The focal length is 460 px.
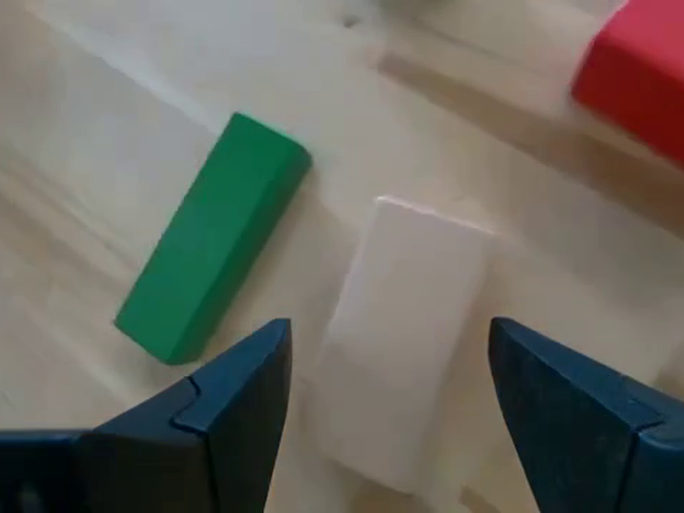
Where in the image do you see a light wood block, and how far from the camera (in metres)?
[403, 331], 0.104 metres

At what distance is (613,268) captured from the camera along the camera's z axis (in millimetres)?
122

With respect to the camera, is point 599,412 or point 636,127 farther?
point 636,127

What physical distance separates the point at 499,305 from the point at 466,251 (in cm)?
3.4

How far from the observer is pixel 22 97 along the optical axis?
18.4 centimetres

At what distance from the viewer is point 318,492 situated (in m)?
0.135

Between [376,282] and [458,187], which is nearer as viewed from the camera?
[376,282]

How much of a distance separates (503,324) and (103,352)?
13.3cm

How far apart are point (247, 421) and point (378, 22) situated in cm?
13.0

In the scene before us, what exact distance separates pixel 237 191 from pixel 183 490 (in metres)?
0.098

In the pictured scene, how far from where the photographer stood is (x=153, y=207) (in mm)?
162

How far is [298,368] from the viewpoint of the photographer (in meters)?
0.141

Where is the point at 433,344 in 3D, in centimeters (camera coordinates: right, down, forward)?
(2.1, 2.0, 10.3)

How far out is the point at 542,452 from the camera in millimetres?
82

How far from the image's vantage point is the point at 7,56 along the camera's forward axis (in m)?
0.189

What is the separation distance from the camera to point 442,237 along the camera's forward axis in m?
0.105

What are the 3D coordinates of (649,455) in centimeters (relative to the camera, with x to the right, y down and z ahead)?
(3.9, 2.5, 5.7)

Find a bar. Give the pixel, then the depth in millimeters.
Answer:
(215, 237), 138 millimeters

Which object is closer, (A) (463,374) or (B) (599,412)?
(B) (599,412)
